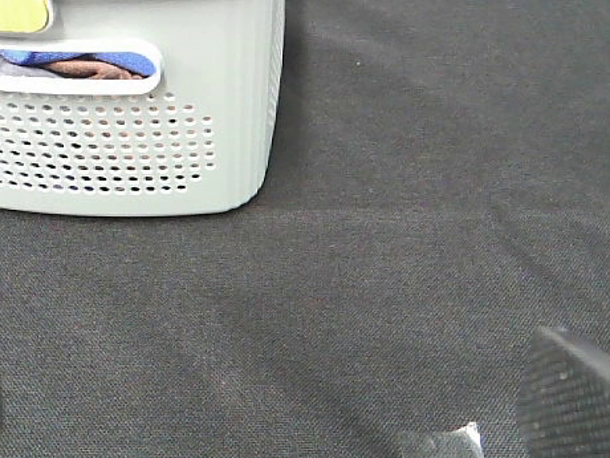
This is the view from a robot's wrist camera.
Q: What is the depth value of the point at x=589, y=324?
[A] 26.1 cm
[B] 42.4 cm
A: B
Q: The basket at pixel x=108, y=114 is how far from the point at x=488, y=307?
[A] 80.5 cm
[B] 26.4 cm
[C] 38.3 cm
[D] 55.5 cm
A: B
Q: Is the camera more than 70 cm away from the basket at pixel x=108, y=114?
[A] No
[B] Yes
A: A
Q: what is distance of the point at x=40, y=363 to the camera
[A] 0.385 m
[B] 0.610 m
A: A
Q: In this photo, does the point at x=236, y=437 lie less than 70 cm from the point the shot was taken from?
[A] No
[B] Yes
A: B
